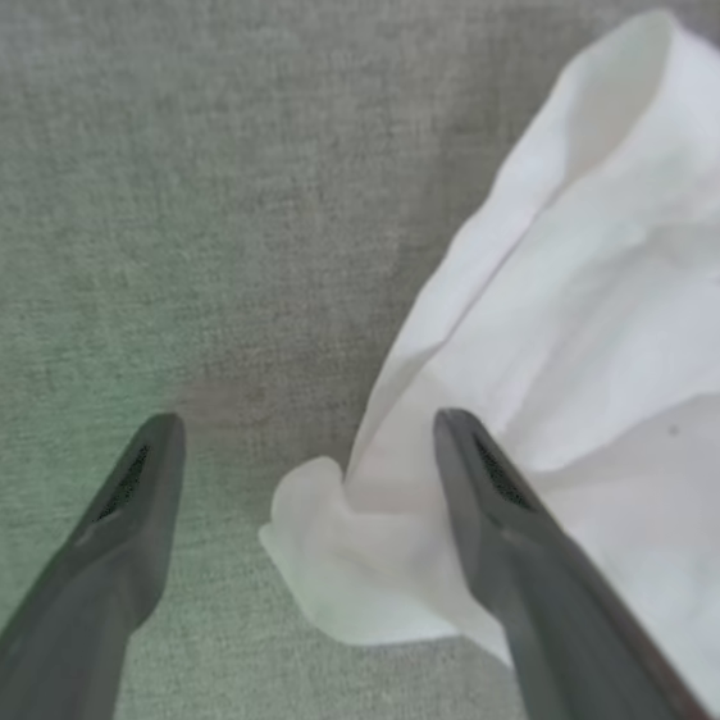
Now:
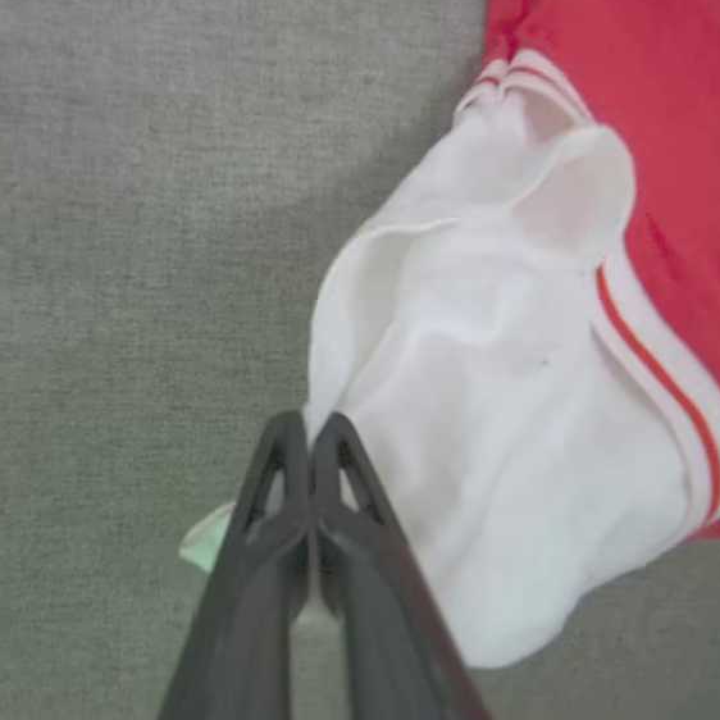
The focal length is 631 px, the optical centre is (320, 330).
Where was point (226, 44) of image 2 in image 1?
[195, 406]
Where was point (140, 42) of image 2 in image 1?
[78, 428]
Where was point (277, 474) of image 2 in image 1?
on the gripper
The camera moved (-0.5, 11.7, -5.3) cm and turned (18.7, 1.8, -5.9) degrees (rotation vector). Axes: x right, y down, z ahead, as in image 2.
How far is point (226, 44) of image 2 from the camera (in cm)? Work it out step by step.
In image 1: (195, 406)
Lens distortion: small
Without the rotation = (195, 406) rotated by (-18.7, -1.8, 5.9) degrees = (142, 616)
Disparity in y = 616 - 44 = 572 px
Pixels from centre = 616 - 330 = 286 px
Depth = (focal length · move down - pixels from centre · move ahead) / disparity = (631 · 11.7 - 286 · (-5.3)) / 572 = (7382.7 - (-1515.8)) / 572 = 8898.5 / 572 = 15.6 cm
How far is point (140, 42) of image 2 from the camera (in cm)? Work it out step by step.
In image 1: (78, 428)
Lens distortion: small
Without the rotation = (78, 428) rotated by (-18.7, -1.8, 5.9) degrees = (6, 630)
Disparity in y = 630 - 42 = 588 px
Pixels from centre = 630 - 330 = 300 px
Depth = (focal length · move down - pixels from centre · move ahead) / disparity = (631 · 11.7 - 300 · (-5.3)) / 588 = (7382.7 - (-1590)) / 588 = 8972.7 / 588 = 15.3 cm
